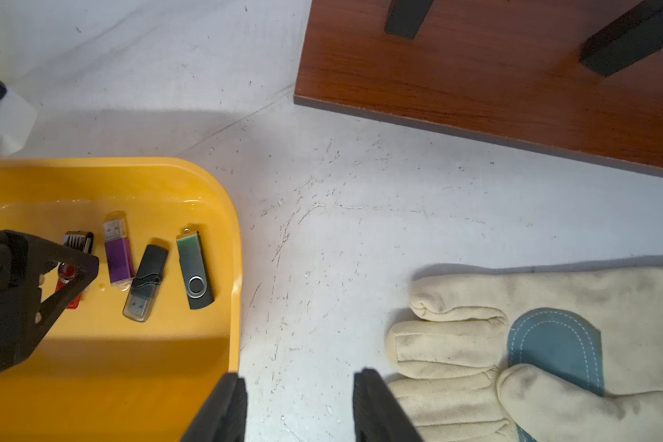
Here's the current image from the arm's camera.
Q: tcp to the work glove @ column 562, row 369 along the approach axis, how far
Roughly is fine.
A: about 4 inches
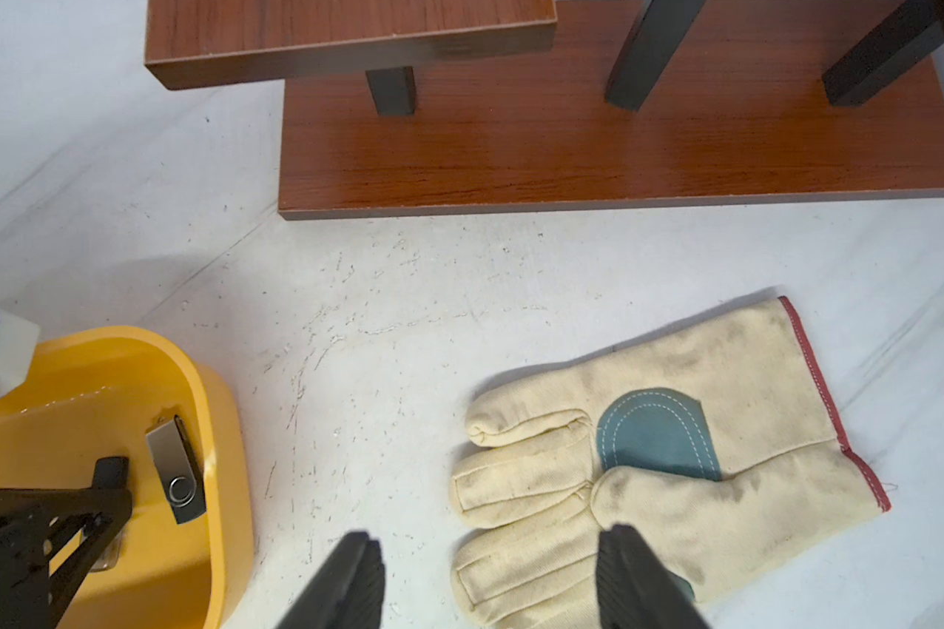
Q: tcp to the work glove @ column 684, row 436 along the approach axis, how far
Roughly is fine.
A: about 7 inches
